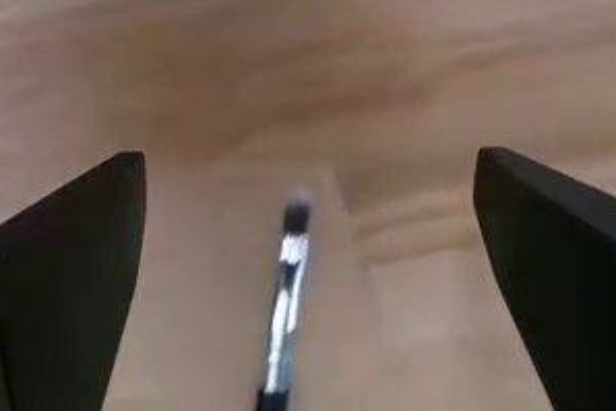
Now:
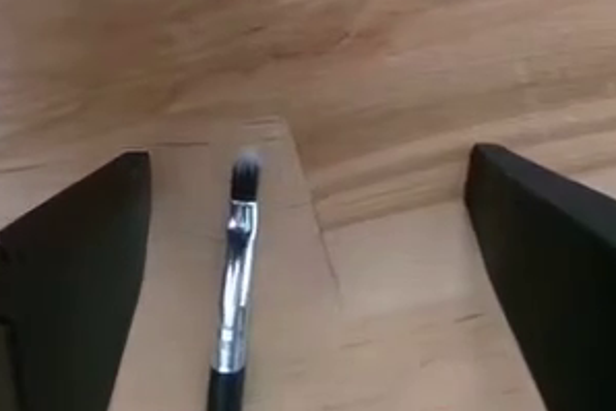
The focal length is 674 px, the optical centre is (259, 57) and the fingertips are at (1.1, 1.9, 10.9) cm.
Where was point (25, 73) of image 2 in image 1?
[114, 115]
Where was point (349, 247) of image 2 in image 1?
[392, 282]
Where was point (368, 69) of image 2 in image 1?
[409, 123]
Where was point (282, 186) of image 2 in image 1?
[330, 224]
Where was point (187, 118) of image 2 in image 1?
[249, 161]
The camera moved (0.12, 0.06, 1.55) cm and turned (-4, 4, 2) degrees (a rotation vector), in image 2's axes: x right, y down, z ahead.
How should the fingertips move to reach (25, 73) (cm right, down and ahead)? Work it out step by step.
Match in image 1: (114, 115)
Lens distortion: small
Corrected for the turn = (114, 115) rotated by (4, -4, -2) degrees = (66, 74)
Shift in x = 66 − 25 = 41 px
Pixels from centre = 66 − 259 = -193 px
Depth = (focal length × move right − pixels from centre × move ahead) ÷ shift = (674 × 0.12 − (-193) × 1.55) ÷ 41 = (80.88 − (-299.15)) ÷ 41 = 380.03 ÷ 41 = 9.3 cm
Right of the camera = (x − centre x) × depth ÷ focal length = (25 − 259) × 9.3 ÷ 674 = -3.2 cm
Down from the camera = (y − centre y) × depth ÷ focal length = (73 − 57) × 9.3 ÷ 674 = 0.2 cm
Offset = (right, down, depth) − fingertips = (-3.2, 0.2, 9.3) − (1.1, 1.9, 10.9) = (-4.3, -1.7, -1.6) cm
Between the fingers? no
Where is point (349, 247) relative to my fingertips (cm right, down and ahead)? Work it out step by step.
Match in image 1: (392, 282)
Lens distortion: small
Corrected for the turn = (392, 282) rotated by (4, -4, -2) degrees = (348, 225)
Shift in y = 225 − 247 = -22 px
Pixels from centre = 225 − 57 = 168 px
Depth = (focal length × move down − pixels from centre × move ahead) ÷ shift = (674 × 0.06 − 168 × 1.55) ÷ (-22) = (40.44 − 260.4) ÷ (-22) = -219.96 ÷ (-22) = 10.0 cm
Right of the camera = (x − centre x) × depth ÷ focal length = (349 − 259) × 10.0 ÷ 674 = 1.3 cm
Down from the camera = (y − centre y) × depth ÷ focal length = (247 − 57) × 10.0 ÷ 674 = 2.8 cm
Offset = (right, down, depth) − fingertips = (1.3, 2.8, 10.0) − (1.1, 1.9, 10.9) = (0.2, 0.9, -0.9) cm
Between the fingers? yes
